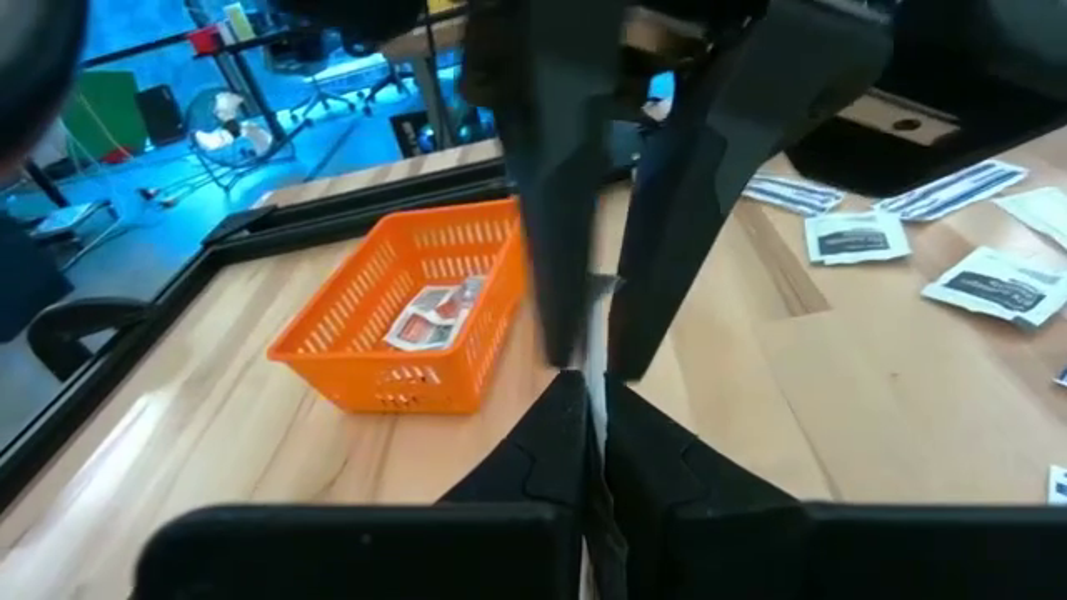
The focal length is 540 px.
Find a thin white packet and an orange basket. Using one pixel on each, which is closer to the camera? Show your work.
Thin white packet: at (1036, 207), depth ≈ 32.3 cm
Orange basket: at (430, 247), depth ≈ 40.3 cm
Compare the depths: 32.3 < 40.3
Answer: thin white packet
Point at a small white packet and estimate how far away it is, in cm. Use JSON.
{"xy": [854, 239], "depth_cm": 34.0}
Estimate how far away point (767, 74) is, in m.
0.10
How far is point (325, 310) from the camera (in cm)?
32.7
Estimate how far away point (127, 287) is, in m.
2.79
